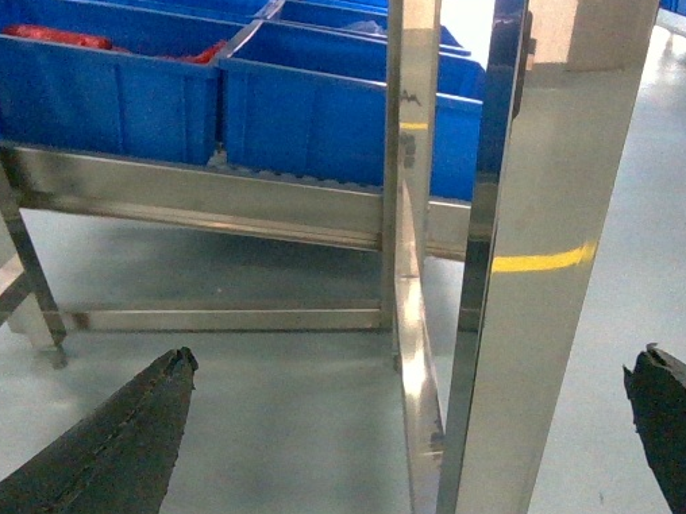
Need to know how much deeper the point at (x=498, y=354) is than the point at (x=81, y=499).
A) 3 inches
B) 5 inches
C) 15 inches
D) 9 inches
B
Need to know how much deeper the point at (x=399, y=55) is than the point at (x=153, y=385).
A) 13 inches
B) 7 inches
C) 4 inches
D) 23 inches
D
Need to know how much deeper the point at (x=373, y=194) is than the point at (x=158, y=489).
A) 63 inches
B) 7 inches
C) 30 inches
D) 14 inches
C
quick q: the point at (x=401, y=163) under 42 inches from the cam?
A) Yes
B) No
A
Distance, the point at (x=81, y=499) to the point at (x=373, y=194)?
A) 31 inches
B) 54 inches
A
